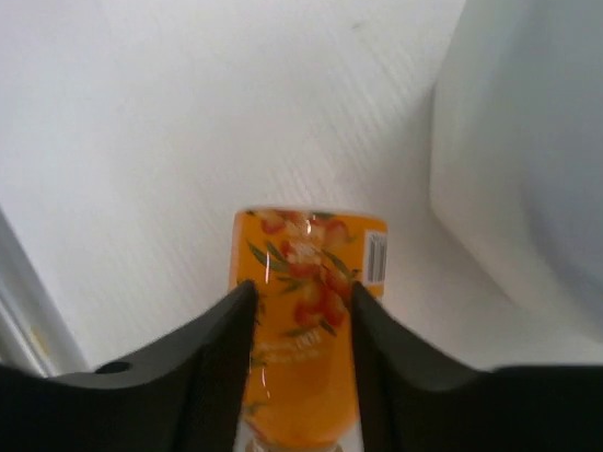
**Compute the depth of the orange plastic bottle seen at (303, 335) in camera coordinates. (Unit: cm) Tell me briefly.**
It's 14 cm away.

